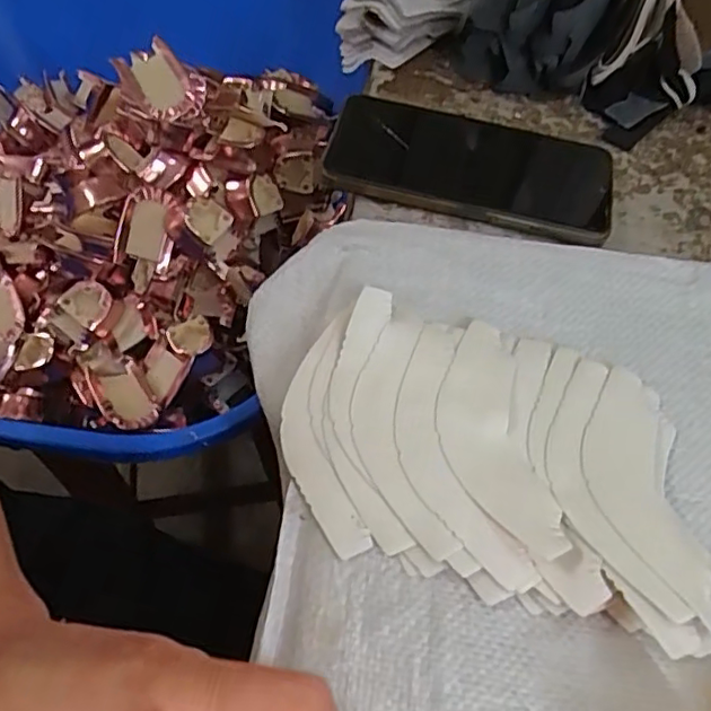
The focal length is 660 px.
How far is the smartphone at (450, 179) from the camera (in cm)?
38.8
